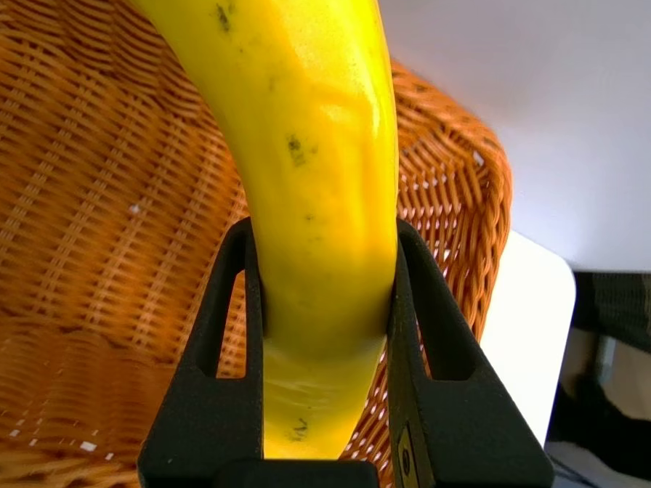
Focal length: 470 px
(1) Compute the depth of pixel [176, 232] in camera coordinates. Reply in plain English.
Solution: Roughly 0.232 metres.
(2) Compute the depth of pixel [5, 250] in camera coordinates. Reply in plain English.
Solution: Roughly 0.192 metres.
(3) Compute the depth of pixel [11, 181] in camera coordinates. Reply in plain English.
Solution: Roughly 0.195 metres.
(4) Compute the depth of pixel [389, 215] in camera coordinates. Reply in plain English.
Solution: Roughly 0.094 metres.
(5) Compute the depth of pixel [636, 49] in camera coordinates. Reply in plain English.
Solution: Roughly 0.177 metres.
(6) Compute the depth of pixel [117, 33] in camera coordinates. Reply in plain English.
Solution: Roughly 0.199 metres.
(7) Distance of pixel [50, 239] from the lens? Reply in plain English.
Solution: Somewhere near 0.201 metres.
